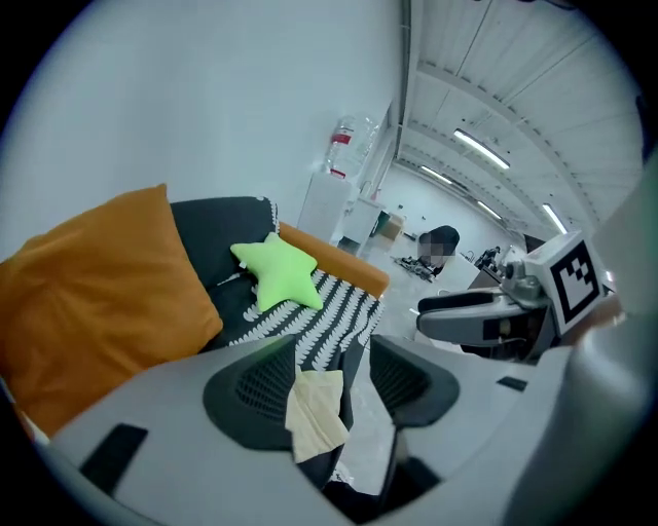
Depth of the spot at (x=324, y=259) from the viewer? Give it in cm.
~70.3 cm
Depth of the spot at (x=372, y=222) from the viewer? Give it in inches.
~81.4 in
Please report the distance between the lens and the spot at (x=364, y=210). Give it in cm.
~202.7 cm
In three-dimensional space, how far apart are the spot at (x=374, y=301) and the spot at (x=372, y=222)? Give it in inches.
~63.6 in
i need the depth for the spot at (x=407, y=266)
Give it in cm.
~263.4 cm
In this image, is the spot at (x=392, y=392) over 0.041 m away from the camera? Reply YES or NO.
YES
